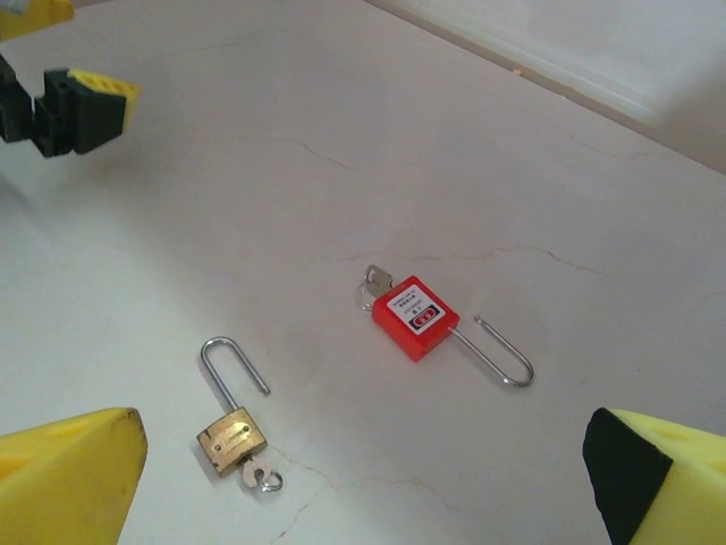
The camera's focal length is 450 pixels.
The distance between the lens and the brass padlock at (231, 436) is 24.5cm.
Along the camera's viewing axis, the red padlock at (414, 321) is 28.8cm out.
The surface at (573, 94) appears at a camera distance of 52.1cm.
